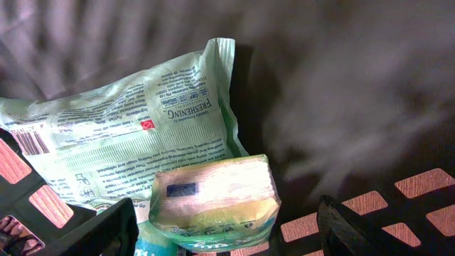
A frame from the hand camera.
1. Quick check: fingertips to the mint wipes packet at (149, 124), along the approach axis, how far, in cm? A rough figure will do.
roughly 2 cm
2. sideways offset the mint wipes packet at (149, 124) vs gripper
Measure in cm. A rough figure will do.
left by 3 cm
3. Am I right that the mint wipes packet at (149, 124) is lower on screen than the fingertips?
no
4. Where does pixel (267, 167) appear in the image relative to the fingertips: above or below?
above
